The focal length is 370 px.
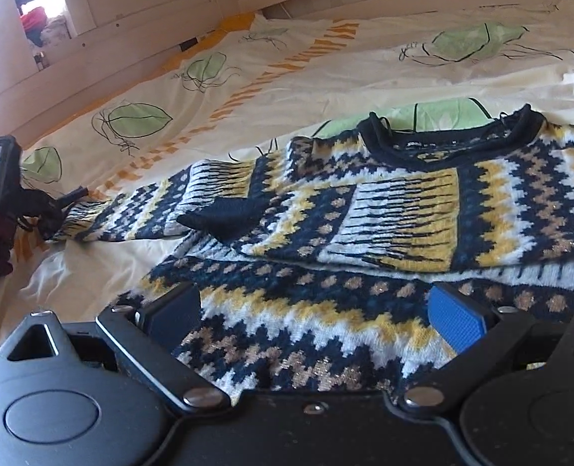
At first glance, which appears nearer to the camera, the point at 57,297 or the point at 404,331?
the point at 404,331

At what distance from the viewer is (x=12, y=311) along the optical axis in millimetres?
316

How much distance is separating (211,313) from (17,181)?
0.977 ft

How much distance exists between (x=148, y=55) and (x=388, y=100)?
0.884m

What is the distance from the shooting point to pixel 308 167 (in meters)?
0.369

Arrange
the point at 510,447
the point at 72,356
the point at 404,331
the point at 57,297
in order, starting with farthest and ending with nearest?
the point at 57,297
the point at 404,331
the point at 72,356
the point at 510,447

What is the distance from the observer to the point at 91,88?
2.905 ft

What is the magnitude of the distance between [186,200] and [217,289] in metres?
0.169

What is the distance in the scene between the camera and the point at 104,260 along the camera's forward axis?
0.344m

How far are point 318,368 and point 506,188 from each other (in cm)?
17.1

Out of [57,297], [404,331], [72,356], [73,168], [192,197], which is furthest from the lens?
[73,168]

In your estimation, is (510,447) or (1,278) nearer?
(510,447)

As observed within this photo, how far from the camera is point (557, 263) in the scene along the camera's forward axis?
0.507 ft

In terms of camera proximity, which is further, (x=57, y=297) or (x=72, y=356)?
(x=57, y=297)

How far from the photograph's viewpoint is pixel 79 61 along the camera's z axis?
2.765 ft

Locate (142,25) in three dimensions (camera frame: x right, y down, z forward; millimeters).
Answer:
(-465, -628, 962)

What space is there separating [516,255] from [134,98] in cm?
81.7

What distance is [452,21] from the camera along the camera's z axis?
2.388 ft

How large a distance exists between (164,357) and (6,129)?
98.5 cm

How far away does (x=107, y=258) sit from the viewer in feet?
1.136

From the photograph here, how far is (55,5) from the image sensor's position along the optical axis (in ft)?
2.545

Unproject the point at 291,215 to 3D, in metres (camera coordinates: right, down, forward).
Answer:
(0.004, -0.014, 0.302)

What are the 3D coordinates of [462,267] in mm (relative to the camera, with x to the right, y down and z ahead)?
(93, 20, 183)
